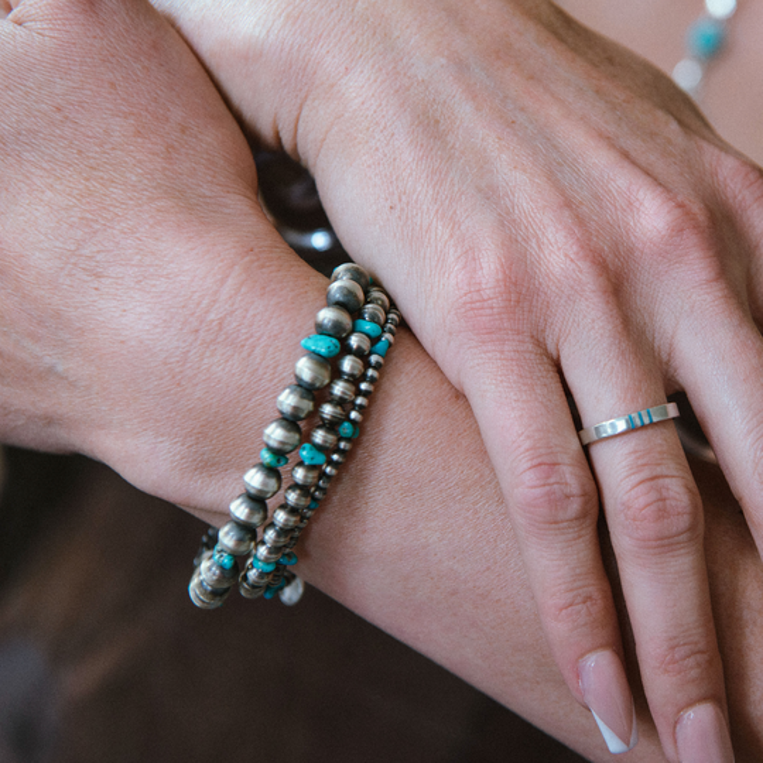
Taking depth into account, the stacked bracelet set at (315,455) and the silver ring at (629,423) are six centimetres apart.
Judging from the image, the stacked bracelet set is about seven centimetres long.
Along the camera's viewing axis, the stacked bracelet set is eighteen centimetres out.
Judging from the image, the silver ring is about two centimetres long.
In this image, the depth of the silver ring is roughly seventeen centimetres.
